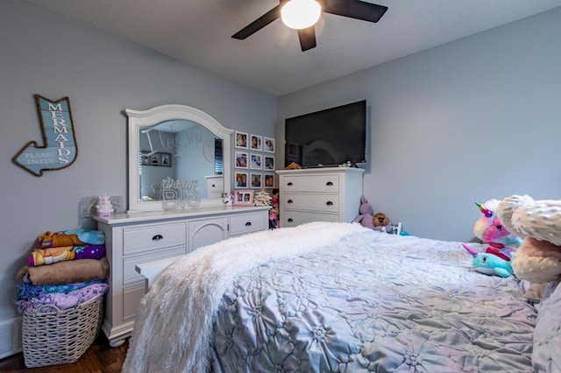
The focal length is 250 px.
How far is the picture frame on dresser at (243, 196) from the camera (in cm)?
305.1
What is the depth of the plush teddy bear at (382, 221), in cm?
265.2
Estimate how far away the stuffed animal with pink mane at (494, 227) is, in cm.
129.1
